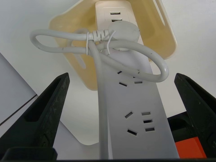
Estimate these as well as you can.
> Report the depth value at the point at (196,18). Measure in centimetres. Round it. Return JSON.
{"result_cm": 24}
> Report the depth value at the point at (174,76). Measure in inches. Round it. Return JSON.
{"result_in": 12}
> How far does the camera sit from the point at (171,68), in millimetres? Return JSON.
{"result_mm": 288}
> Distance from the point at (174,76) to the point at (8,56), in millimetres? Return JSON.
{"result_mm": 380}
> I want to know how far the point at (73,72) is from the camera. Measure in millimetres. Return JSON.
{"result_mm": 337}
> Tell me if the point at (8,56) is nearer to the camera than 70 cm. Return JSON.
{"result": true}
